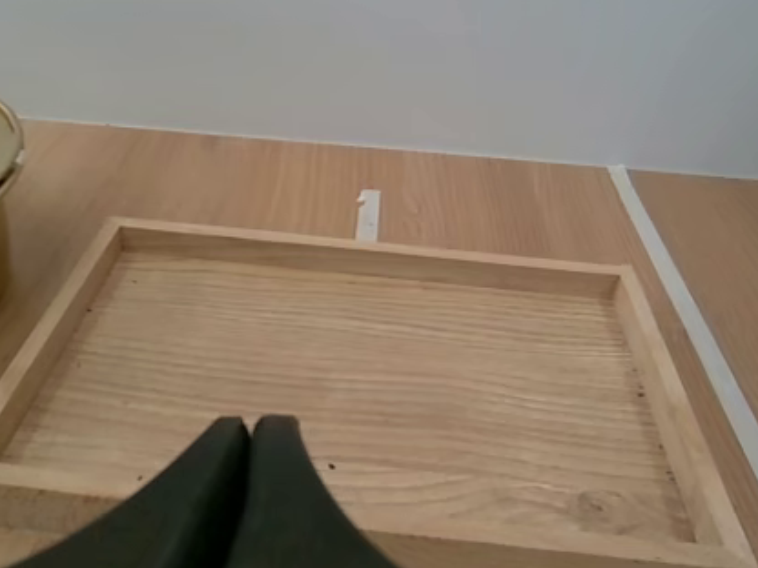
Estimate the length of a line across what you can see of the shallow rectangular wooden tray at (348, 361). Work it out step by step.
Real size ≈ 25.9 cm
Opposite edges: (9, 365), (706, 444)
Size in pixels = √((706 - 9)² + (444 - 365)²) = 701 px
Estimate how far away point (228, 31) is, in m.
0.445
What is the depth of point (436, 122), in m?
0.469
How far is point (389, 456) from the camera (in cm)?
26.1
